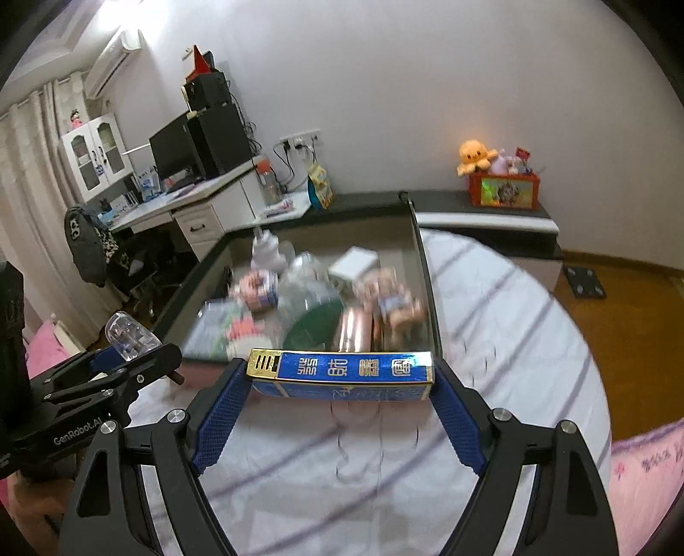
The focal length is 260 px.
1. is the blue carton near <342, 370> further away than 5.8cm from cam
yes
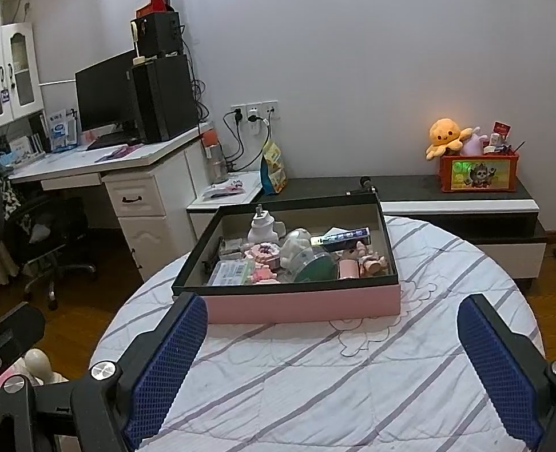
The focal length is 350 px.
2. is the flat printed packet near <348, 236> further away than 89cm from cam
no
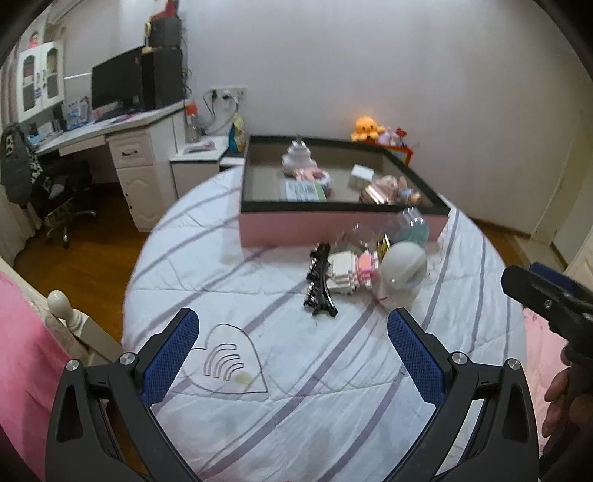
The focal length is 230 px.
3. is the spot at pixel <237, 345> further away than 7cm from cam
yes
